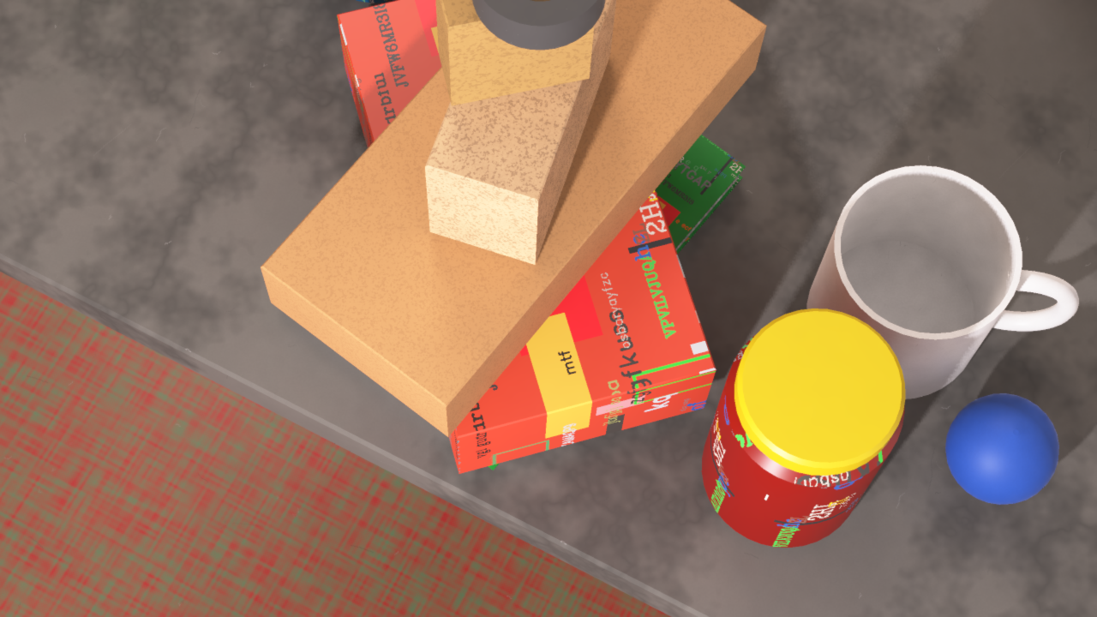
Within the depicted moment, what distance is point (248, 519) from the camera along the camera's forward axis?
1852mm

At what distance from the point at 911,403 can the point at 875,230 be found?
0.295 ft

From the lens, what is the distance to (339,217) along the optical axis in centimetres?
88.6

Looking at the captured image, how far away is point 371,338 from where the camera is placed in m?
0.866

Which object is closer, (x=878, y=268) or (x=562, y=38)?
(x=562, y=38)

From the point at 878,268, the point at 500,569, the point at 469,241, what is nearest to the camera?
the point at 469,241

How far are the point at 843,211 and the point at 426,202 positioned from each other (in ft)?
0.654

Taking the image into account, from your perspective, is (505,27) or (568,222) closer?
(505,27)

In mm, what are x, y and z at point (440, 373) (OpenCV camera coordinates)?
(-48, 28, 861)

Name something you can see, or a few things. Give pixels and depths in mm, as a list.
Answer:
- ball [1002, 448]: 925 mm

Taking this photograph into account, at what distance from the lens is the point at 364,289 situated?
34.41 inches

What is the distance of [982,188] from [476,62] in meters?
0.277

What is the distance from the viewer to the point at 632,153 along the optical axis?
0.901m

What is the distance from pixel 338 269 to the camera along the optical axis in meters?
0.877

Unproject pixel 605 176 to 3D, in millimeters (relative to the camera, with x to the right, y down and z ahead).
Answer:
(26, -61, 897)

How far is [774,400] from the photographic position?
845 mm

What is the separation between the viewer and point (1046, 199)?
3.380 feet

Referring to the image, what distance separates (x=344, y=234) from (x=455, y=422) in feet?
0.326
